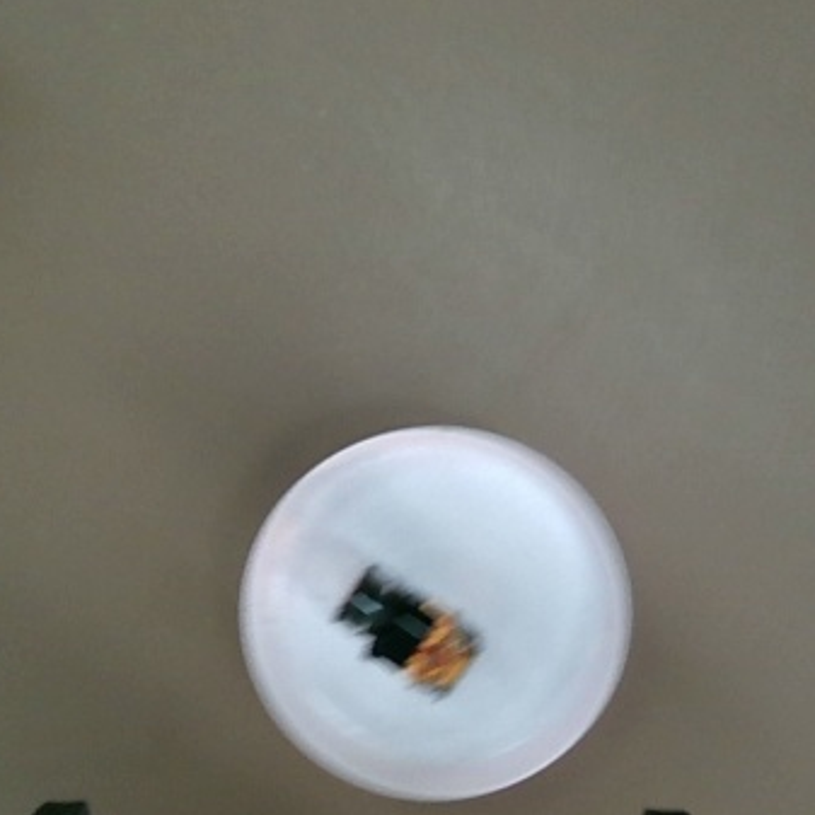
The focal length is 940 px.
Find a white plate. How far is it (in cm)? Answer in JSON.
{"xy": [460, 513], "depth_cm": 45.5}
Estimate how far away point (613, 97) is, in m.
0.432
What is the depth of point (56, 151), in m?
0.453
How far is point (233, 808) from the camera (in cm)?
48.9
